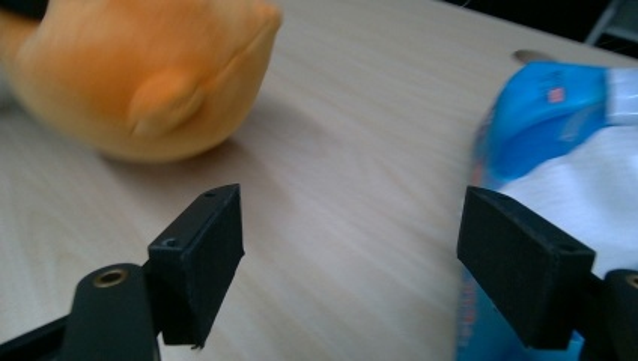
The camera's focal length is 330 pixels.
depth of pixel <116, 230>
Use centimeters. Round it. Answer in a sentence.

From the lens, pixel <116, 230> is about 19 cm away.

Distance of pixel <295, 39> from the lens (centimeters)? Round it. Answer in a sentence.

From the viewpoint of this photo, pixel <295, 39> is 36 cm away.

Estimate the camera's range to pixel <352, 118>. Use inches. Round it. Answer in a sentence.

Seen from the camera, pixel <352, 118> lies at a depth of 10 in.

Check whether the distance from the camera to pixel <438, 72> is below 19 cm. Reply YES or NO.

NO

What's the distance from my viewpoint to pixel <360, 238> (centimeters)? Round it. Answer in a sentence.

Pixel <360, 238> appears at a camera distance of 19 cm.

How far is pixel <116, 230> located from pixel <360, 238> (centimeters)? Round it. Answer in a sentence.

The vector from pixel <116, 230> to pixel <360, 238> has a length of 14 cm.

